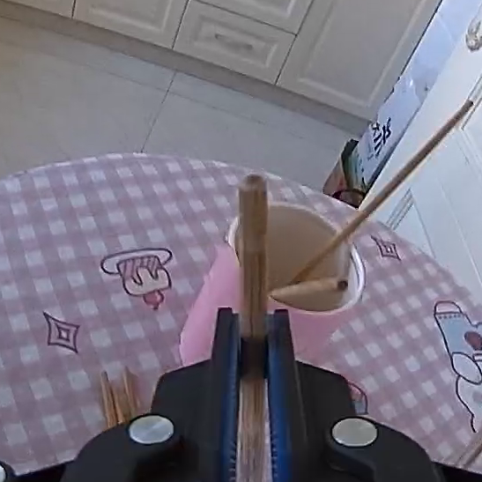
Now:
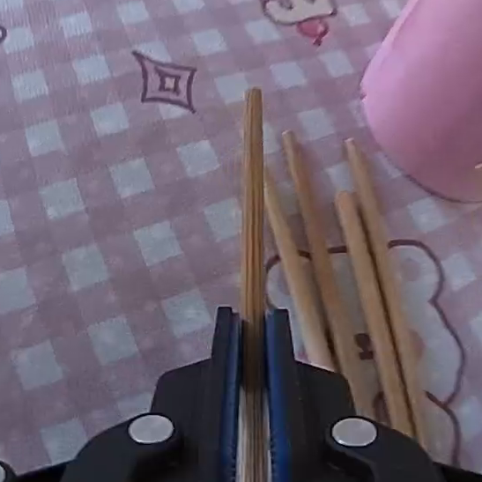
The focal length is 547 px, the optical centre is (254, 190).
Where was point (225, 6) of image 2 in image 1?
[99, 283]
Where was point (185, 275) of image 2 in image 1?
[67, 442]
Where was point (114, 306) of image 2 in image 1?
[31, 455]
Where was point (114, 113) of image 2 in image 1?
[32, 350]
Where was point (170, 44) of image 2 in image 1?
[65, 308]
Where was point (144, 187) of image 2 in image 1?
[48, 394]
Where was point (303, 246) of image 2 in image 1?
hidden
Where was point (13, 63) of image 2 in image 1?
out of view
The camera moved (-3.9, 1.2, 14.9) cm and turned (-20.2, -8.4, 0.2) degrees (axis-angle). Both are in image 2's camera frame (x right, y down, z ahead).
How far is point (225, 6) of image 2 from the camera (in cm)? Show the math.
Same point in image 1: (99, 283)
Lens distortion: too large to triangulate
Depth by eye ≈ 22.1 cm
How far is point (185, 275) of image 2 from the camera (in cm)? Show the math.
Same point in image 1: (67, 442)
Lens distortion: too large to triangulate
Depth by eye ≈ 16.4 cm
